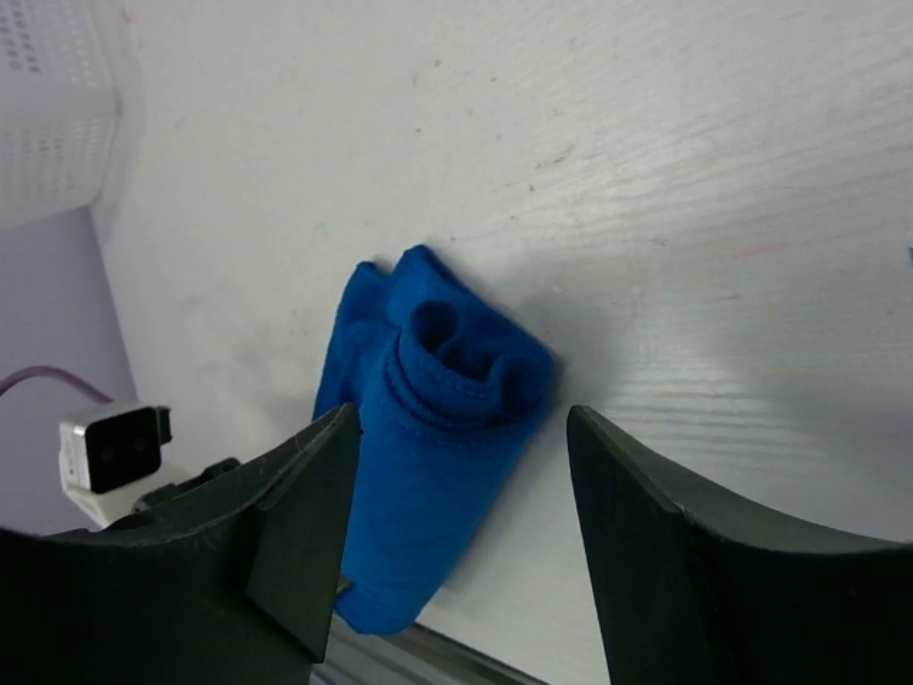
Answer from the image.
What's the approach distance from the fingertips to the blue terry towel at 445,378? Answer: 17 millimetres
